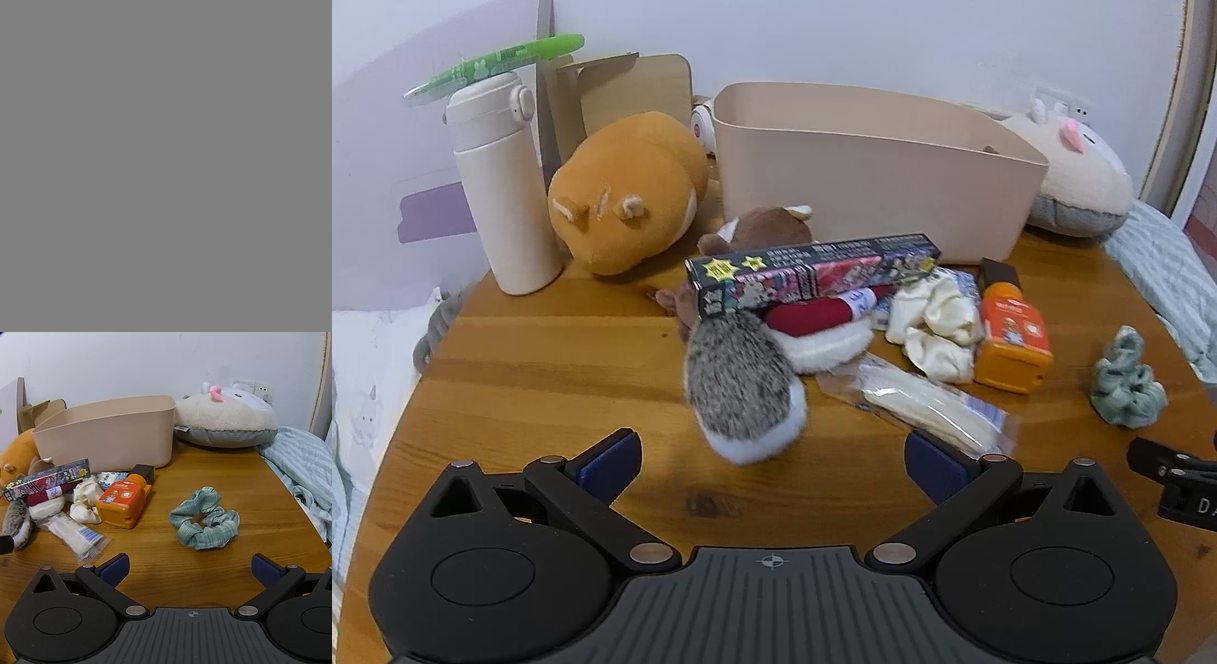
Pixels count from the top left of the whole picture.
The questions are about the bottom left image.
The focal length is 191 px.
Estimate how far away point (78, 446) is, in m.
0.274
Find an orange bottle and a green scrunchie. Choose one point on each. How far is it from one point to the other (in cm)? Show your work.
Orange bottle: pixel (125, 500), depth ≈ 22.7 cm
Green scrunchie: pixel (206, 521), depth ≈ 24.1 cm
Difference across the image ≈ 10.5 cm
Depth difference = 24.1 - 22.7 = 1.4 cm
Straight-line distance = sqrt(difference across the image^2 + depth difference^2) = sqrt(10.5^2 + 1.4^2) = 10.6 cm
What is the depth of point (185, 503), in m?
0.216
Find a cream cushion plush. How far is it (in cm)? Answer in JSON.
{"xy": [224, 416], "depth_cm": 34.7}
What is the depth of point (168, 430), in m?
0.309
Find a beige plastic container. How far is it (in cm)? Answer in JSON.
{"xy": [109, 434], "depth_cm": 27.4}
